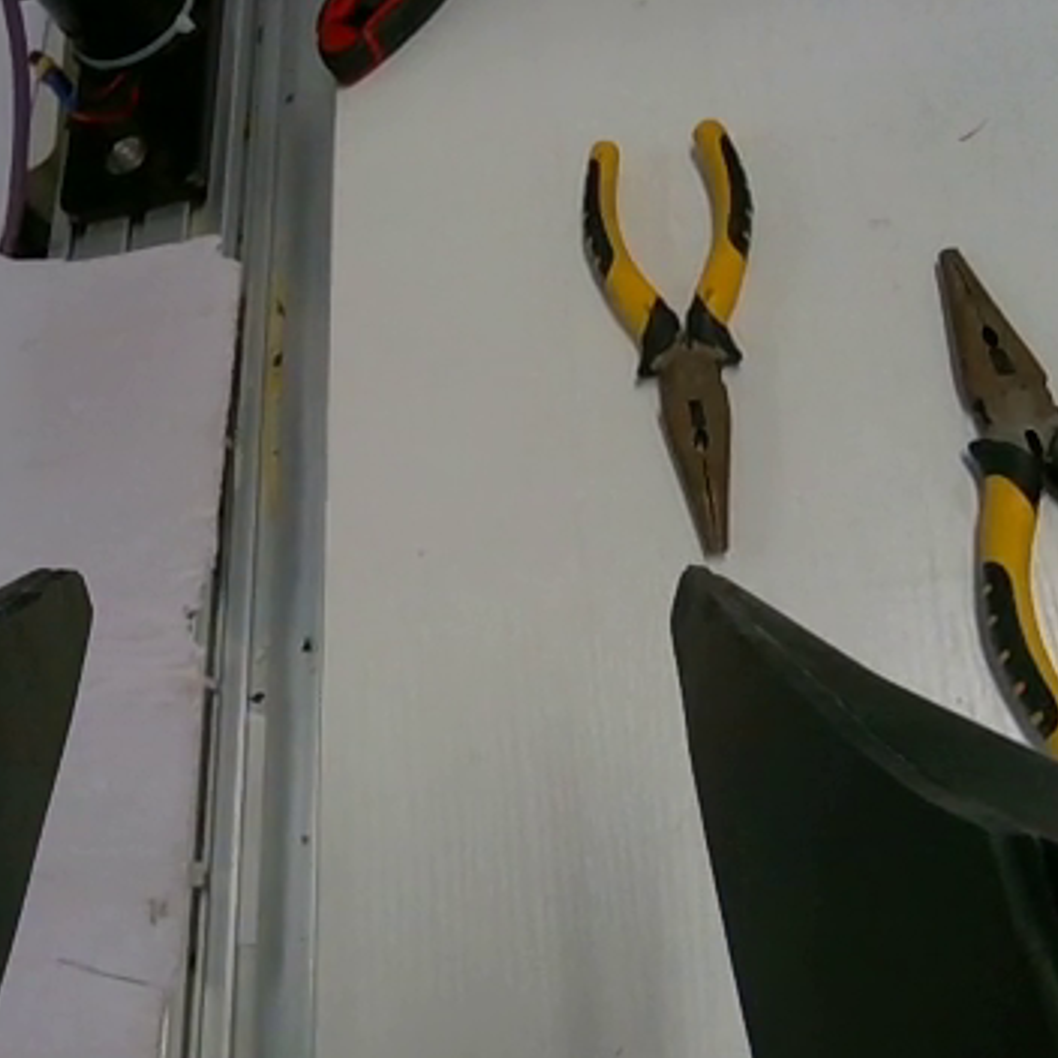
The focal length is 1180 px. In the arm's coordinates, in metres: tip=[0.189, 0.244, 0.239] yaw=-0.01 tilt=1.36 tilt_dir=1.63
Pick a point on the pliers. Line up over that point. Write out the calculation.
Pliers: pixel (683, 350)
Where the gripper would land: (638, 862)
Error right in the image ≈ 0.028 m
Error up in the image ≈ 0.161 m
Image right, in the arm's axes = (cos(yaw), sin(yaw)) = (cos(-0.01), sin(-0.01)) = (1.000, -0.010)
Image up, in the arm's axes = (-sin(yaw), cos(yaw)) = (0.010, 1.000)
Move = error right × image right + error up × image up = 0.028 × (1.000, -0.010) + 0.161 × (0.010, 1.000) = (0.030, 0.161) m
Target = tip + move = (0.189, 0.244) + (0.030, 0.161) = (0.219, 0.405) m
Distance to move = √(0.030² + 0.161²) = 0.164 m
Already lined up (within 0.02 m)? 0.164 ≥ 0.02, so no
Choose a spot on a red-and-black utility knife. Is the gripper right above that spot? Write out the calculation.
Red-and-black utility knife: pixel (377, 10)
Where the gripper would land: (638, 862)
Error right in the image ≈ -0.082 m
Error up in the image ≈ 0.346 m
Image right, in the arm's axes = (cos(yaw), sin(yaw)) = (cos(-0.01), sin(-0.01)) = (1.000, -0.010)
Image up, in the arm's axes = (-sin(yaw), cos(yaw)) = (0.010, 1.000)
Move = error right × image right + error up × image up = -0.082 × (1.000, -0.010) + 0.346 × (0.010, 1.000) = (-0.079, 0.347) m
Target = tip + move = (0.189, 0.244) + (-0.079, 0.347) = (0.110, 0.591) m
Distance to move = √((-0.079)² + 0.347²) = 0.356 m
Lined up (within 0.02 m)? 0.356 ≥ 0.02, so no
